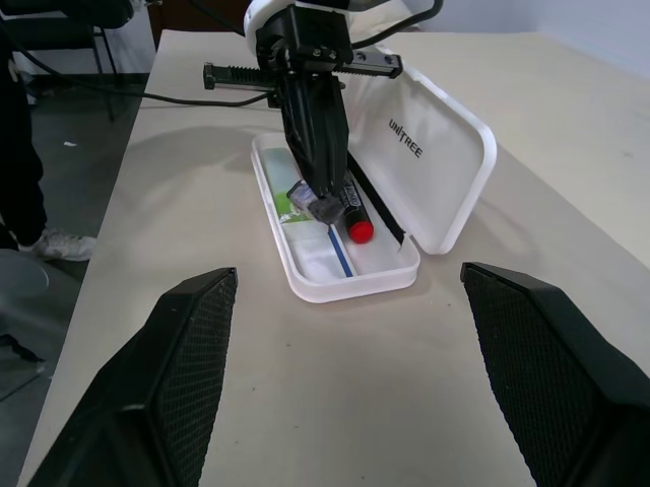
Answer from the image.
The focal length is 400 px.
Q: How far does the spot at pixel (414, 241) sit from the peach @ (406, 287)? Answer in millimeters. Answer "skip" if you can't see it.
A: skip
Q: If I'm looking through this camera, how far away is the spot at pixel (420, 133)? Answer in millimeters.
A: 258 mm
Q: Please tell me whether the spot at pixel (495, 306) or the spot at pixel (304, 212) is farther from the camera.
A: the spot at pixel (304, 212)
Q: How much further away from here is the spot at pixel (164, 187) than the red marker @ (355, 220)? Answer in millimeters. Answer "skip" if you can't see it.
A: 46 mm
